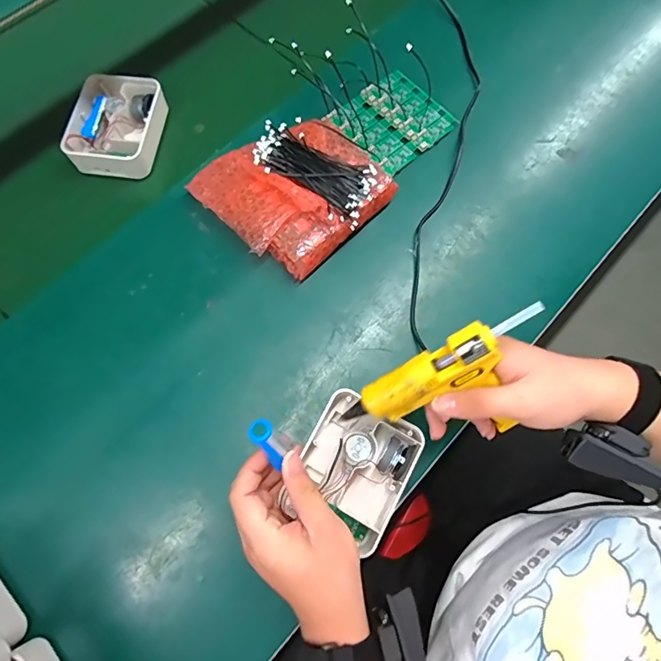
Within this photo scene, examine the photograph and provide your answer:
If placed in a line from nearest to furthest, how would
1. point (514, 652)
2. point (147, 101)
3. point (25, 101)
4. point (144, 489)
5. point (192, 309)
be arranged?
point (514, 652) < point (144, 489) < point (192, 309) < point (147, 101) < point (25, 101)

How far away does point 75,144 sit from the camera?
521mm

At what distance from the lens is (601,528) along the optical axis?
38.5 centimetres

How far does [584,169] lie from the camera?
57.2cm

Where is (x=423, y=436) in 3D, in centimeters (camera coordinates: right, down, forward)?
(8.7, 10.0, 41.8)

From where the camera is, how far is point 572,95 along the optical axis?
0.601m

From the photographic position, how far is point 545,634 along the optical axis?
0.336 m

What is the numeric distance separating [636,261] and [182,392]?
1.431 m

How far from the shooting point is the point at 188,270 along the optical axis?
507mm

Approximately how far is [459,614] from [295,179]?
1.539ft

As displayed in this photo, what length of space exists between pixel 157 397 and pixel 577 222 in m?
0.546

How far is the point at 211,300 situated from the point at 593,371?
38.3 cm

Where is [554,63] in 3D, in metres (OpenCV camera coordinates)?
(0.312, -0.373, 0.611)

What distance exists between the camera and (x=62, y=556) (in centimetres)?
44.7

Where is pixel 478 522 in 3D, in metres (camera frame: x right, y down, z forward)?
(0.188, 0.246, 0.570)

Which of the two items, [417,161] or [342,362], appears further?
[417,161]

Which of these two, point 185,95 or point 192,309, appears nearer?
point 192,309

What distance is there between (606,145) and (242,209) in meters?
0.489

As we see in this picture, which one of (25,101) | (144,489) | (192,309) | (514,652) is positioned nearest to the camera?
(514,652)

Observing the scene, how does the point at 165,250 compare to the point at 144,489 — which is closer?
the point at 144,489

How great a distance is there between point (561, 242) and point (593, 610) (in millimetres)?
391

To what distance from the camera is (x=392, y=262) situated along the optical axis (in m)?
0.525

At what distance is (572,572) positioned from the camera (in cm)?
36.6
